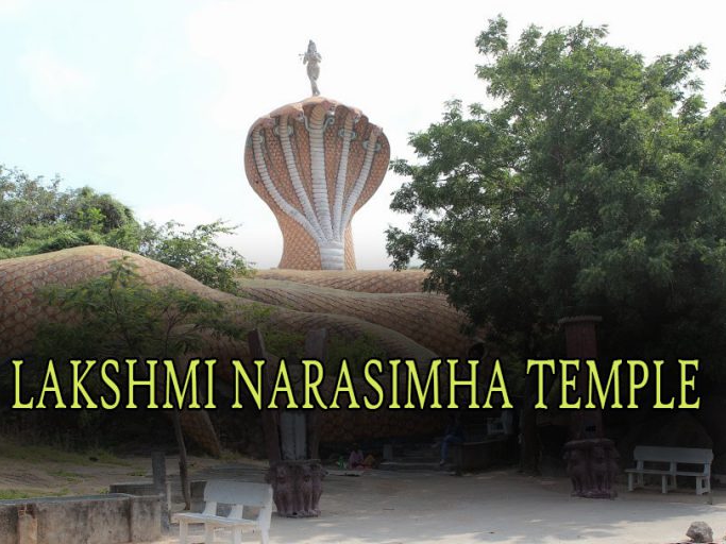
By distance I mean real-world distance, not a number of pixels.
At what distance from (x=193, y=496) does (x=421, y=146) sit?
6116 mm

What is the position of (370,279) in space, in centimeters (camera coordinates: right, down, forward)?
(19, 21, 2460)

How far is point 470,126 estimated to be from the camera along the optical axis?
13.5 metres

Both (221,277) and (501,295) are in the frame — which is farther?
(221,277)

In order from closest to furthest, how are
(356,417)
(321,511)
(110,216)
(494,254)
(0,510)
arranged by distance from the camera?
(0,510), (321,511), (494,254), (356,417), (110,216)

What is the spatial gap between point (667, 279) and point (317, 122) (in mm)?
19330

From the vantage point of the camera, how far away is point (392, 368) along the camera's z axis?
15.7m

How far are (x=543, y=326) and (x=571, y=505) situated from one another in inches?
168

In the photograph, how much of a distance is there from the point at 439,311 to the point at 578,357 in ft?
34.6

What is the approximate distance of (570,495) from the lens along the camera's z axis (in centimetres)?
1150

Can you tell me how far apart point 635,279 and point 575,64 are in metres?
3.02

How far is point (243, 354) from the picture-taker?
16936mm

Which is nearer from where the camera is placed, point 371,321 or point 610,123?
point 610,123

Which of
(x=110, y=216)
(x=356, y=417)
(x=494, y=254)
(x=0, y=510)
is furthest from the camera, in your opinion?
(x=110, y=216)

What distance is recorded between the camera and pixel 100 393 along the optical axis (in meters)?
12.3

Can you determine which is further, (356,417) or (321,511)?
(356,417)

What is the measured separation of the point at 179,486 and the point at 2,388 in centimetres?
492

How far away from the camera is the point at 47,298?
10899mm

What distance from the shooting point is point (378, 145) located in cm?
2980

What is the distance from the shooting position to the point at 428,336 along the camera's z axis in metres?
21.3

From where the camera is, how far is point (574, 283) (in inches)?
468

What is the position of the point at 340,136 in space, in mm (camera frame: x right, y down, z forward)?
(-693, -4209, 29214)

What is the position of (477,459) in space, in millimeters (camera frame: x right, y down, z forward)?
(1831, 2993, 15024)
